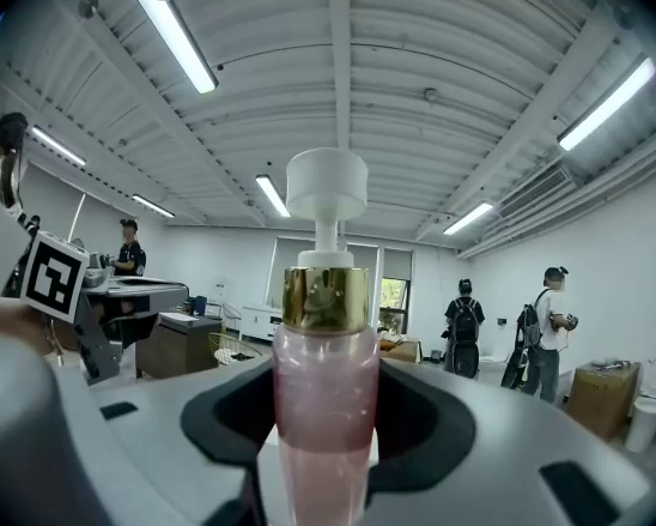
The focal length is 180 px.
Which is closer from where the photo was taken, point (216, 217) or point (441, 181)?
point (441, 181)

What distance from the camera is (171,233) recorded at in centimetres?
465.4

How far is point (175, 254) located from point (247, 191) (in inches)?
140.55

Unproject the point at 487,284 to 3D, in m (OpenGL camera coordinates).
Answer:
(3.264, -0.403, -2.962)

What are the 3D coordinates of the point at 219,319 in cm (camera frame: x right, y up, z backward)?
(-226.6, -115.5, -334.2)

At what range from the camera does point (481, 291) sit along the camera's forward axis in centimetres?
310.6

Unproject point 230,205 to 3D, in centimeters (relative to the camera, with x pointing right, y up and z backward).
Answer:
(-213.1, 127.6, -361.9)

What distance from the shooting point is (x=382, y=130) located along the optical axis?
5.193 ft

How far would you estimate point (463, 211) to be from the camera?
8.371 feet

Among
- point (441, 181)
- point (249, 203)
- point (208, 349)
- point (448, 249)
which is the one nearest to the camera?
point (208, 349)

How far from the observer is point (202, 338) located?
4.334 feet

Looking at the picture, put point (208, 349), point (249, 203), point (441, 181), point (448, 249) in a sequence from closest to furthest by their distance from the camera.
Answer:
point (208, 349)
point (441, 181)
point (249, 203)
point (448, 249)

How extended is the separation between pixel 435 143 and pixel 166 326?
309.9 centimetres

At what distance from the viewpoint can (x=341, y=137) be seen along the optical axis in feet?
5.238

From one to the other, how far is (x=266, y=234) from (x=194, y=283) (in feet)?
7.909

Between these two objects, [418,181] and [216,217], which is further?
[216,217]

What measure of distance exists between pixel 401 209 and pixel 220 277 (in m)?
4.379

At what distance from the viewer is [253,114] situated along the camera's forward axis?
150.2 cm

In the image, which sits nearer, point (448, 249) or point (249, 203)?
point (249, 203)

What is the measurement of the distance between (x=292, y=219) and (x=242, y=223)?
131.6 cm

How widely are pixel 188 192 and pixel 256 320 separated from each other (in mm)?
3017

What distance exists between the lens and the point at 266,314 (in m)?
3.444

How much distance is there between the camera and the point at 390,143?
1.723 meters
